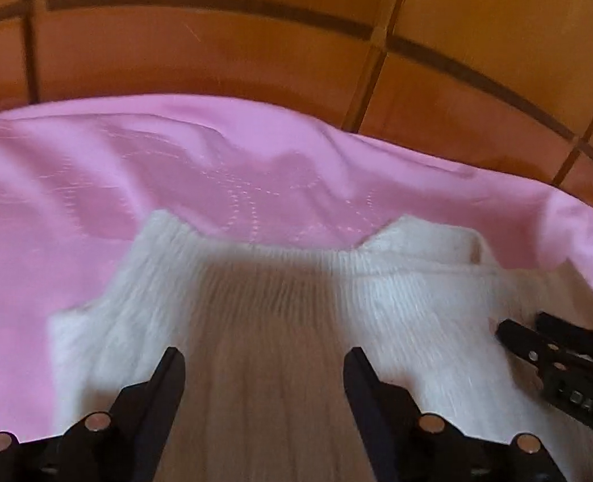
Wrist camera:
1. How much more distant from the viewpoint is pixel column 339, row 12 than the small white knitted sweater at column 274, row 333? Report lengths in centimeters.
12.4 centimetres
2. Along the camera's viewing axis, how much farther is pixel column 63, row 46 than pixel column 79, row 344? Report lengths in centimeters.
13.6 centimetres
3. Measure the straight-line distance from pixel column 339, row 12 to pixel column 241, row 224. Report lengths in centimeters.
24.1 centimetres
